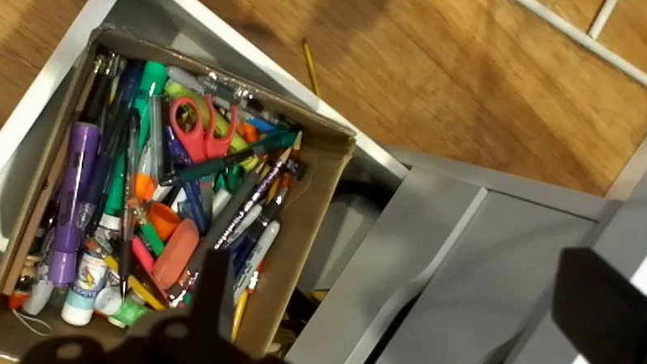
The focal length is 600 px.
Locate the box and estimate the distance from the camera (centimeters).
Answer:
(311, 236), 45.7 centimeters

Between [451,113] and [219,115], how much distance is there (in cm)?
74.2

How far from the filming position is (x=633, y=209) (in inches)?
14.18

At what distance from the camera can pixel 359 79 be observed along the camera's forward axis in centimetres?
105.5

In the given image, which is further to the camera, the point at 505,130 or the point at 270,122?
the point at 505,130

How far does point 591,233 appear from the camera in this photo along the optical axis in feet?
1.260

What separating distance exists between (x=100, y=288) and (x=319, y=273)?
28.8 cm

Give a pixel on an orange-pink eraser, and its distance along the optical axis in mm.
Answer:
(176, 253), 453 mm

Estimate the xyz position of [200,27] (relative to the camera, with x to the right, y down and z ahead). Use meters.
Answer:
(-0.103, -0.129, 0.499)

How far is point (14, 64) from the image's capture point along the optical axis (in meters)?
0.844

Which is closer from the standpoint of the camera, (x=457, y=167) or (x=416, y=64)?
(x=457, y=167)

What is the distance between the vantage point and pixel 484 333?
402mm

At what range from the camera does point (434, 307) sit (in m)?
0.453

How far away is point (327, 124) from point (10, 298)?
0.862ft

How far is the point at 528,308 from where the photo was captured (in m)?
0.388

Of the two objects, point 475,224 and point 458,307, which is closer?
point 458,307

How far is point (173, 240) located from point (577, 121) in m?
1.033

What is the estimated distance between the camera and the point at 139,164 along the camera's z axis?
0.447 metres

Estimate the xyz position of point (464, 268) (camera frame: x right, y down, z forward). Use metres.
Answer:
(0.104, 0.065, 0.453)
